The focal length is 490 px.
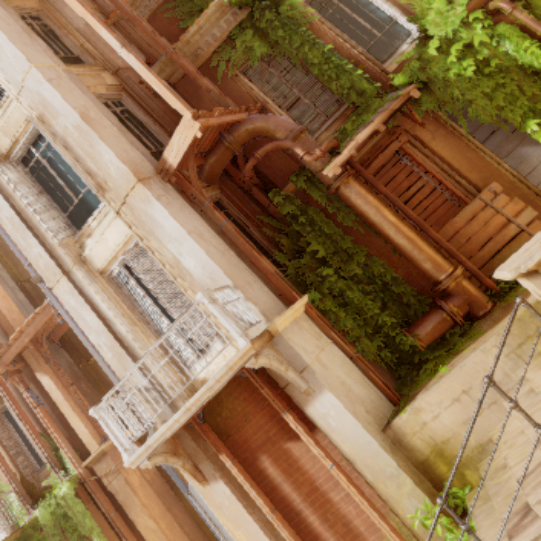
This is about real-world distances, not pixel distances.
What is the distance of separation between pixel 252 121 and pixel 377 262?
4036 millimetres

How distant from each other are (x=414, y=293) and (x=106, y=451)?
32.4 ft

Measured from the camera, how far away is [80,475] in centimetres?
1452

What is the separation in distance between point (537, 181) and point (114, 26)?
40.6 ft

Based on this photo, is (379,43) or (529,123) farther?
(379,43)

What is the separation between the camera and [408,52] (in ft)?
36.4

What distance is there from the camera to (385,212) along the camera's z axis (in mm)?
10168

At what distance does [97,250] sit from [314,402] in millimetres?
5399

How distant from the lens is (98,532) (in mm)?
14084

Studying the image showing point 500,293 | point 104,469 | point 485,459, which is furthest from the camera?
point 104,469

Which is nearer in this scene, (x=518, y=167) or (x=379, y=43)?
(x=518, y=167)

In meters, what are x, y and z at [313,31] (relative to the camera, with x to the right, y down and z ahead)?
(0.98, -5.71, 11.46)

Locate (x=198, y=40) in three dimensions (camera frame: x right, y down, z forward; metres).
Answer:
(-1.81, -5.75, 11.65)

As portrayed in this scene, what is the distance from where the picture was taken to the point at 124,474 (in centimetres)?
1428

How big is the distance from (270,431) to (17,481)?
1060 centimetres

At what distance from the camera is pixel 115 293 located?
33.7 ft

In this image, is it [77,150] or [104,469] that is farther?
[104,469]

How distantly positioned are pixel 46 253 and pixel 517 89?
412 inches

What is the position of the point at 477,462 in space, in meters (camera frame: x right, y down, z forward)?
(3.11, 2.90, 8.39)

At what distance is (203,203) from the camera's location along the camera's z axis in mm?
9986

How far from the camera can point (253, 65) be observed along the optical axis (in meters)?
11.9

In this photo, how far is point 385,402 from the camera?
9223 mm

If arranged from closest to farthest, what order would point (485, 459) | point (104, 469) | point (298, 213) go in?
point (485, 459)
point (298, 213)
point (104, 469)
